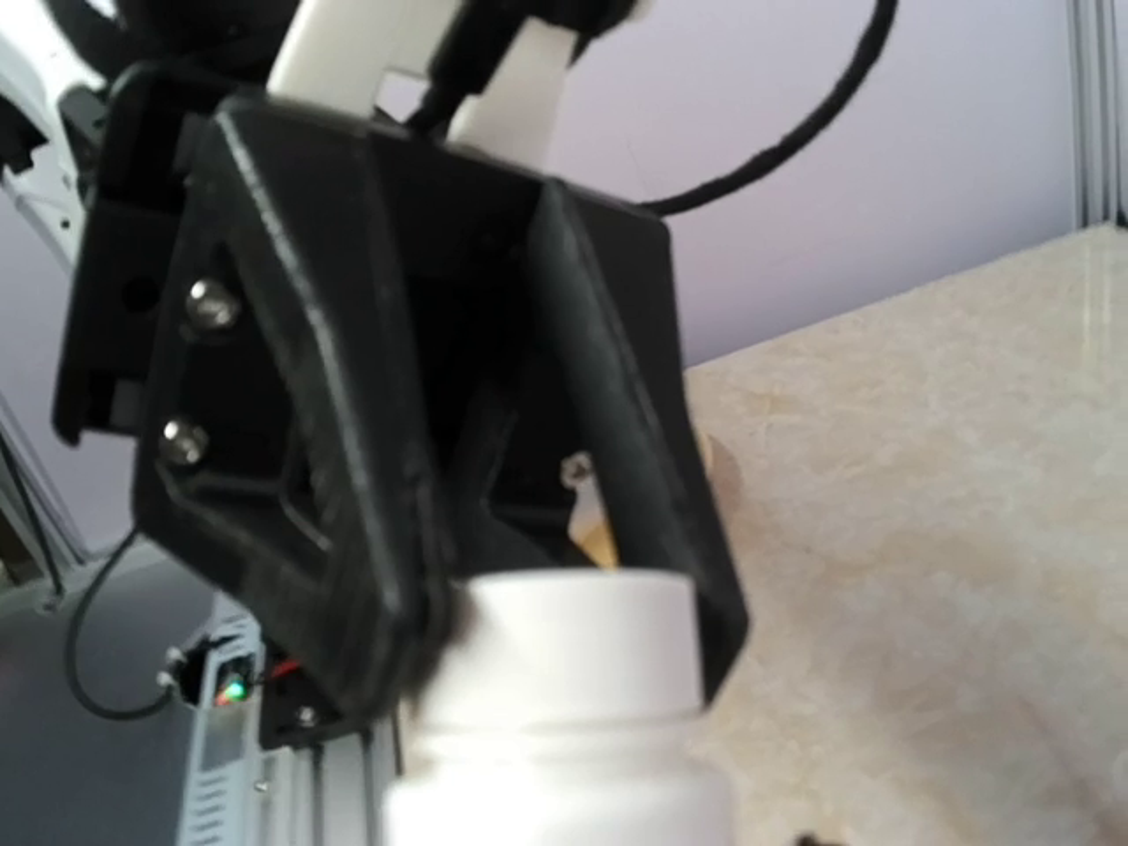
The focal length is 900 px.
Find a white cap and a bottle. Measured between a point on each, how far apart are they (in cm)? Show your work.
White cap: pixel (557, 647), depth ≈ 6.9 cm
Bottle: pixel (557, 712), depth ≈ 6.8 cm
Gap in the image plane ≈ 0.5 cm
Depth gap = 6.9 − 6.8 = 0.1 cm
Straight-line distance = √(gap in the image plane² + depth gap²) = √(0.5² + 0.1²) = 0.5 cm
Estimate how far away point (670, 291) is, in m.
0.130
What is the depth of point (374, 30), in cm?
13.9
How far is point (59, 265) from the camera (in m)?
0.635
